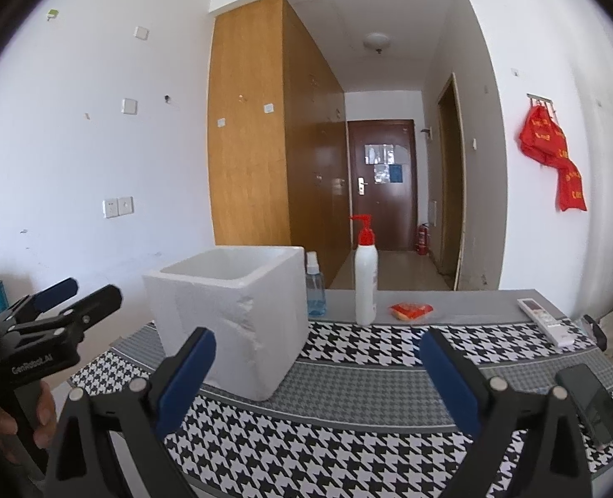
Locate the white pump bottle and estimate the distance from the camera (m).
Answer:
[366,280], 0.428 m

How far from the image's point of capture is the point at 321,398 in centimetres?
28.2

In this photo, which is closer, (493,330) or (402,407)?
(402,407)

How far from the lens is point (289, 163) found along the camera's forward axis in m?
1.521

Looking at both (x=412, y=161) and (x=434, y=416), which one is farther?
(x=412, y=161)

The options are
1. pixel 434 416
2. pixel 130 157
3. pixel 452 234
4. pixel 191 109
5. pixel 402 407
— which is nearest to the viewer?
pixel 434 416

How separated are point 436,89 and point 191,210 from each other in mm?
2796

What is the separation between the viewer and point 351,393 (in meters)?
0.285

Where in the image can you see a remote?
(545, 321)

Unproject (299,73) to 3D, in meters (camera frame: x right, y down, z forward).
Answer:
(-0.067, -1.319, 1.591)

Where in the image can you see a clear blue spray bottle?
(316, 291)

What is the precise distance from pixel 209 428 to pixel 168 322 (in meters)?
0.146

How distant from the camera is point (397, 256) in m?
3.551

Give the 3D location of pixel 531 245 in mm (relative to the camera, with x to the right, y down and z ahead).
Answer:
(1254, -32, 1018)

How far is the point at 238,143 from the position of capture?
1525 millimetres

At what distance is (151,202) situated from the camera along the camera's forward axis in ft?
3.897

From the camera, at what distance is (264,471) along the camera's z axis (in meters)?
0.175

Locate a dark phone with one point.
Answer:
(590, 403)

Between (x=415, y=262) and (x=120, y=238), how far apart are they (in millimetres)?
3198

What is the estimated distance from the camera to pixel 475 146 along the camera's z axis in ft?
4.658

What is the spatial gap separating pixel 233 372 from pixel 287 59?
180.6 cm

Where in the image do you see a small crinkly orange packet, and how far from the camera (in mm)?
[412,310], 438 mm
